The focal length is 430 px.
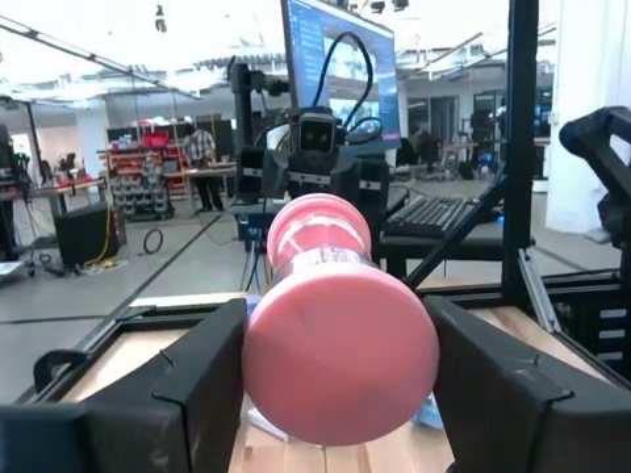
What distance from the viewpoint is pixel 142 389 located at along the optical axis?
0.060 metres

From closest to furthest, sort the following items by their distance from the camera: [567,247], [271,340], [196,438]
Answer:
[196,438] < [271,340] < [567,247]

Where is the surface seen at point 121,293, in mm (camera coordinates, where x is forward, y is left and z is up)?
(3407, 1589, -469)

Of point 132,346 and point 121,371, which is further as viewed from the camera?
point 132,346

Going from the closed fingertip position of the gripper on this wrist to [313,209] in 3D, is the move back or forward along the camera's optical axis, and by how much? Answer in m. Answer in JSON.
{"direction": "forward", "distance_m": 0.061}

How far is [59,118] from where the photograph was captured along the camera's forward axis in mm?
5164

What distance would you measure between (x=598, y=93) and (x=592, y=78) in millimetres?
142

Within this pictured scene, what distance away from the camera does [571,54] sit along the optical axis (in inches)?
143.74

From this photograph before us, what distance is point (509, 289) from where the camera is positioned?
780 mm

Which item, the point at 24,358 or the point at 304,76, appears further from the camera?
the point at 24,358

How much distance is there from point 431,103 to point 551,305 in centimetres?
512.0

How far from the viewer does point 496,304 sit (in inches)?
30.95

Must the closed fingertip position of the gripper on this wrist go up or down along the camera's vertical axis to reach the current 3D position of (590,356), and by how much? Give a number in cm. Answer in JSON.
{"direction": "down", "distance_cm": 14.6}

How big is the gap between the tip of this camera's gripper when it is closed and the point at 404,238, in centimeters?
97.6

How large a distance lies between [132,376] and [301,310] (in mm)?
36

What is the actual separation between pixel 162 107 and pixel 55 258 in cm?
237.4

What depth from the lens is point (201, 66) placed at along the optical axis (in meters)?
5.343

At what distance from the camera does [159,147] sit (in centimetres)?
555.1

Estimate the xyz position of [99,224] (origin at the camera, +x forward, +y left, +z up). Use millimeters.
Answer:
(4272, 2225, 128)

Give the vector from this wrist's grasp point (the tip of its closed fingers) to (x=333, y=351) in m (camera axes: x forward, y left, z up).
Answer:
(-0.020, 0.002, -0.004)

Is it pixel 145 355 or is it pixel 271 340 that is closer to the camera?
pixel 271 340

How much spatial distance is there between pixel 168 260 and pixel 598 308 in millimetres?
3999

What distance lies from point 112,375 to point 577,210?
4.303 meters

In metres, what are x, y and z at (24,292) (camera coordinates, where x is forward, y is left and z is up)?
(3.584, 2.547, -0.489)

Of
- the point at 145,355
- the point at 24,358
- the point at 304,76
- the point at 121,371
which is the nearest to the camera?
the point at 121,371

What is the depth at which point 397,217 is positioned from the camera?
1.125m

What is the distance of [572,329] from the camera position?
786 millimetres
